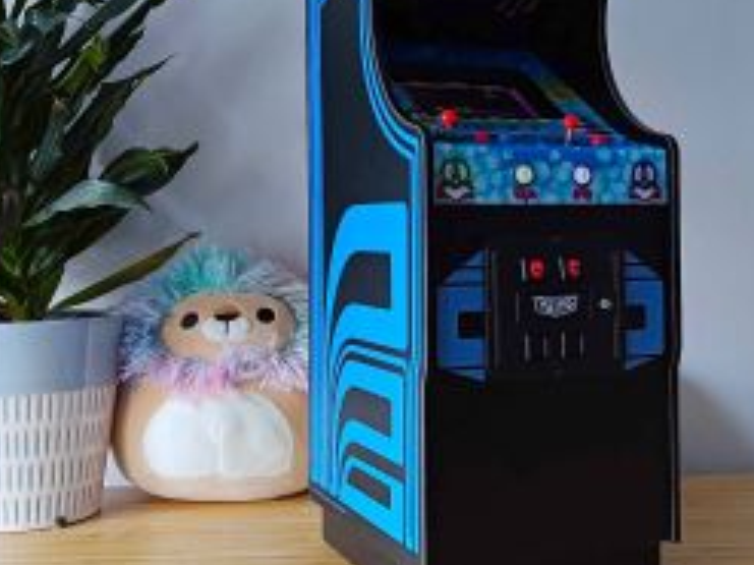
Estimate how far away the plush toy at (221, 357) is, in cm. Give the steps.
Opposite edges: (205, 244), (205, 502)
Real size ≈ 29.2 cm
Size in pixels = 502 − 244 = 258 px
Focal length ≈ 990 px
Depth = focal length × real size / size in pixels = 990 × 29.2 / 258 = 112.0 cm
